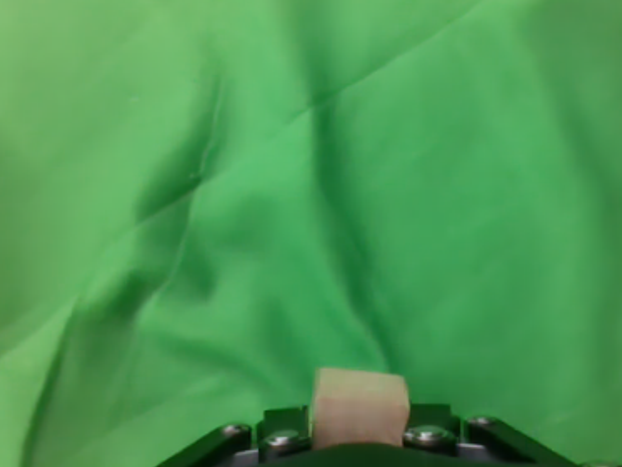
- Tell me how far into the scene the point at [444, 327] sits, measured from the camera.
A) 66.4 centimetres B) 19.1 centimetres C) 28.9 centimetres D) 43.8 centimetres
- C)
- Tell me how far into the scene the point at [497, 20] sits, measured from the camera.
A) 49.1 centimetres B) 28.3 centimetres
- B)
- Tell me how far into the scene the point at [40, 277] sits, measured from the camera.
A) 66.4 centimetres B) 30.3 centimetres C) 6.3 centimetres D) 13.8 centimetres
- B)
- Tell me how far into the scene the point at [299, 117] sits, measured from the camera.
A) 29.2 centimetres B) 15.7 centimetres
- A)
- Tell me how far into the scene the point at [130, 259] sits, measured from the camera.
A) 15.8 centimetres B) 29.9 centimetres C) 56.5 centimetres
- B)
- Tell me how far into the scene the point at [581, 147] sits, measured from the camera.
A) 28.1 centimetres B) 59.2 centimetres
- A)
